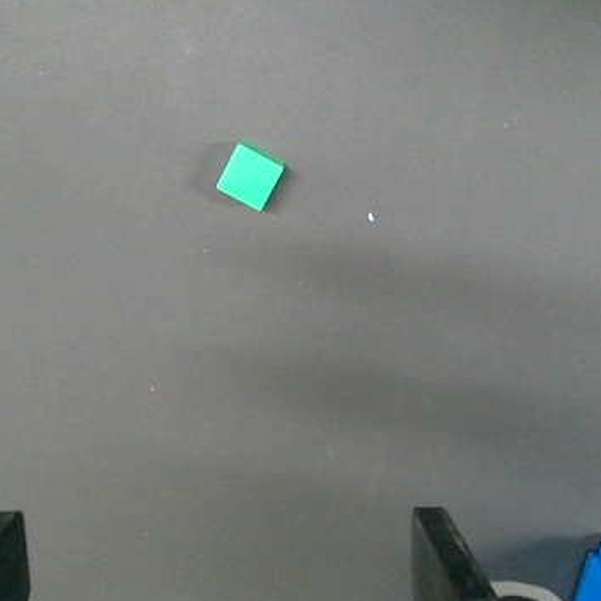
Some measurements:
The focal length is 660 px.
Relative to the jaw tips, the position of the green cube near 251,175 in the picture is higher.
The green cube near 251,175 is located 34 centimetres from the end effector's fingertips.
